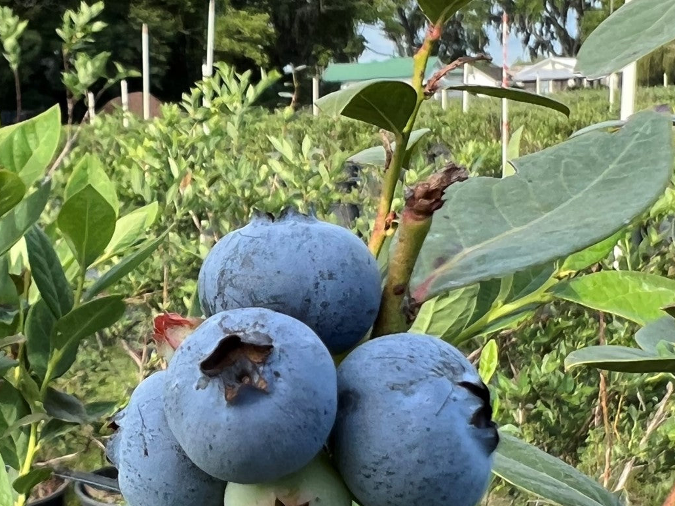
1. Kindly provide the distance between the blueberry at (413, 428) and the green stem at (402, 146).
1.3 in
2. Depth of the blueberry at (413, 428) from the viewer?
4.6 in
